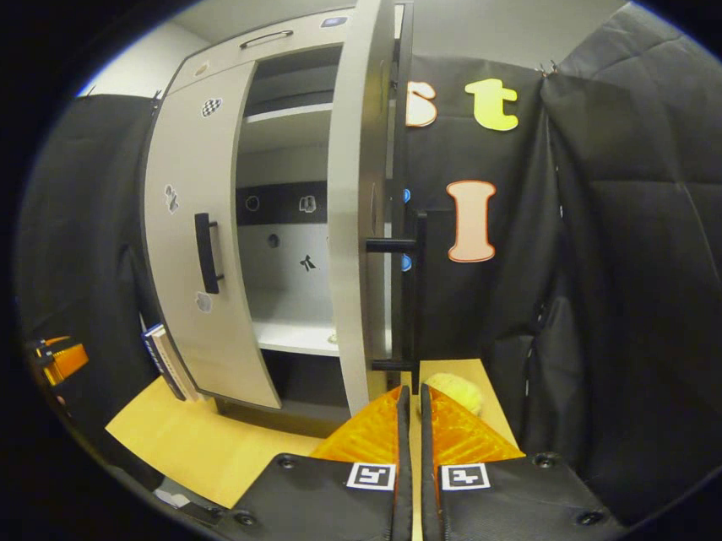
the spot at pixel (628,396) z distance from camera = 308 mm
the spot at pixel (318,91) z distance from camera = 495 mm
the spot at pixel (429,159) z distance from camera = 770 mm
